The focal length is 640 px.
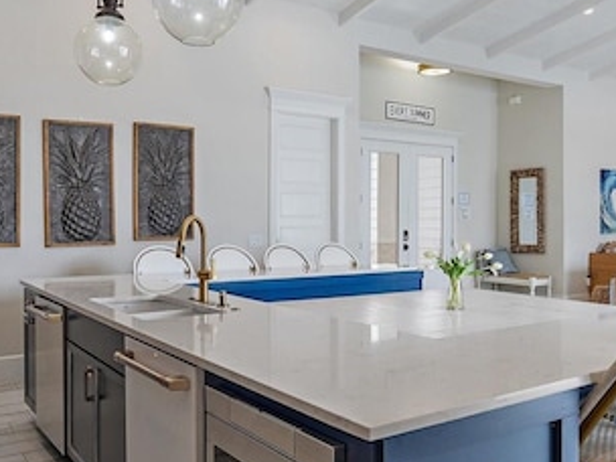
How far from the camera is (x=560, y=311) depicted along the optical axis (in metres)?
2.76

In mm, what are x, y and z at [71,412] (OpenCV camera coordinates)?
(-1097, 841, 2895)

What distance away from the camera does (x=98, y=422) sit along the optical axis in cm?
254

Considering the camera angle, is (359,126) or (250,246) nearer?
(250,246)

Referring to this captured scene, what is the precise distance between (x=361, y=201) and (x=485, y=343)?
223 inches

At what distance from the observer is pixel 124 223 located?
5264mm

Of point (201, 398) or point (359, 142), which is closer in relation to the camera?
point (201, 398)

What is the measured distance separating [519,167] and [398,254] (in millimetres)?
2344

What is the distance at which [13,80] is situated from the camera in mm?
4786

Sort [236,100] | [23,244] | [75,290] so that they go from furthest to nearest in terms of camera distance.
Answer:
1. [236,100]
2. [23,244]
3. [75,290]

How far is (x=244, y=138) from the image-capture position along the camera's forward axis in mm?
5973

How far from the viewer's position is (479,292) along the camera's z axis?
3.52 m

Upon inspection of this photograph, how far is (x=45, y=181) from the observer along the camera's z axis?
16.1 feet

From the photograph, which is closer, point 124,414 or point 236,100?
point 124,414

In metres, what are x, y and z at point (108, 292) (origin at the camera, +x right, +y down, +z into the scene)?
(-0.95, 0.29, 2.99)

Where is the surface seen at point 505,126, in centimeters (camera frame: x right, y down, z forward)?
(282, -150, 931)

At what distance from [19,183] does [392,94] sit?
484cm

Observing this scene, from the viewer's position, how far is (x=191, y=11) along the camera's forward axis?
2509 millimetres

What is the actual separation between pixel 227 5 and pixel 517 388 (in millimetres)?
1860

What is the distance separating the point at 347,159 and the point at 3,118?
11.2ft

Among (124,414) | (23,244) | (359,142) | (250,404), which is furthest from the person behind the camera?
(359,142)

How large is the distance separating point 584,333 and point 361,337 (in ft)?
2.42

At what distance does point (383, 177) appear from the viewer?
8.13 metres
